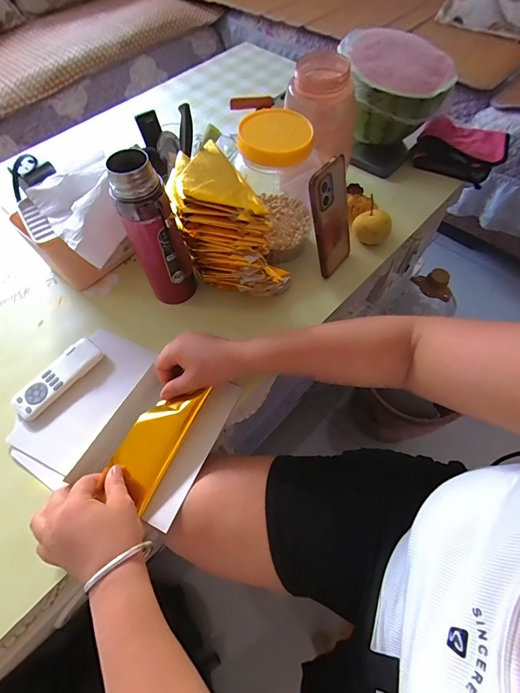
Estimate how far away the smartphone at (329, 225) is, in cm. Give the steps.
Opposite edges: (324, 164), (332, 275)
Actual size across the line of sight ≈ 16.2 cm
Size in the image = √((332 - 324)² + (275 - 164)²) = 111 px
Focal length ≈ 340 px
Distance = focal length × actual size / size in the image = 340 × 16.2 / 111 = 49.6 cm
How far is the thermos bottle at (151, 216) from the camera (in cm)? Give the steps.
Opposite edges: (121, 150), (179, 304)
Actual size across the line of sight ≈ 22.0 cm
Size in the image = √((179 - 121)² + (304 - 150)²) = 165 px
Distance = focal length × actual size / size in the image = 340 × 22.0 / 165 = 45.3 cm
